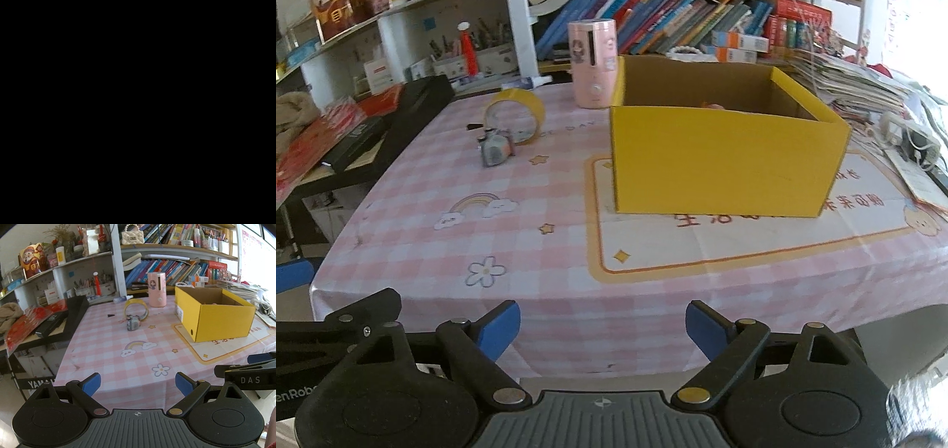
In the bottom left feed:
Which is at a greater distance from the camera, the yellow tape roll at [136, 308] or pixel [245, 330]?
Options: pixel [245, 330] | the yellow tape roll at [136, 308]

the yellow tape roll at [136, 308]

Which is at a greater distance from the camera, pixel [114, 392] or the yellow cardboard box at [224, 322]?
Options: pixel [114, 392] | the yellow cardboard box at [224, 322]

the yellow cardboard box at [224, 322]

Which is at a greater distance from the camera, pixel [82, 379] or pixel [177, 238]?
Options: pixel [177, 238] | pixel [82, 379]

pixel [177, 238]

